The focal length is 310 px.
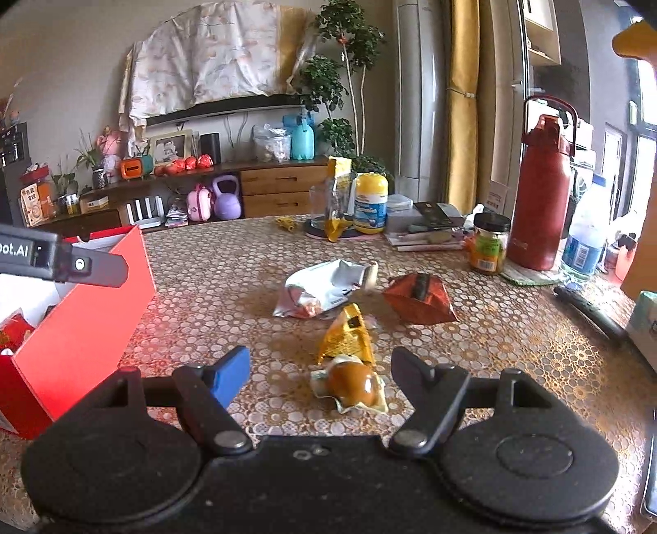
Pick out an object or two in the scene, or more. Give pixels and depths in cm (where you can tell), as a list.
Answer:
- yellow-lidded jar (370, 203): 53.5 cm
- red flask (542, 189): 38.3 cm
- red-brown bag (419, 300): 29.8 cm
- wrapper (351, 384): 22.5 cm
- glass (321, 204)
- silver snack bag (325, 288): 37.1 cm

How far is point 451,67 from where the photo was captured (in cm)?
119.6

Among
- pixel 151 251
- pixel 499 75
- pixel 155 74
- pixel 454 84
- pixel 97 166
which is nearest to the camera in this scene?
pixel 151 251

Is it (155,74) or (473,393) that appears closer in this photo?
(473,393)

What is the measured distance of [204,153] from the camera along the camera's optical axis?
1.701 meters

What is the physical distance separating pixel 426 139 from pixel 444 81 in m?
0.363

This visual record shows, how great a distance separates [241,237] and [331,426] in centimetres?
44.5

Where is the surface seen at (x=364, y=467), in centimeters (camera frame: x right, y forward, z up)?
(0.8, 5.0, -3.6)

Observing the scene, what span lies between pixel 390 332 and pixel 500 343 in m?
0.127

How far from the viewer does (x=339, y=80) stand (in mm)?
1490

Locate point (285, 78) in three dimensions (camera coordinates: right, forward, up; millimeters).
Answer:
(-223, 1517, 1191)

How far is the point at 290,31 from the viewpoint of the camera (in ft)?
4.476

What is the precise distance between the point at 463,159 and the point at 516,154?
29.5 cm

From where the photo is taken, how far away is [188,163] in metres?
1.630

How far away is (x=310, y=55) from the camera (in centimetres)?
143.2

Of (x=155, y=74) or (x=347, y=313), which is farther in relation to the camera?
(x=155, y=74)

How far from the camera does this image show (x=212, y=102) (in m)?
1.558

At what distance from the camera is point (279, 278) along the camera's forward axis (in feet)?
1.422
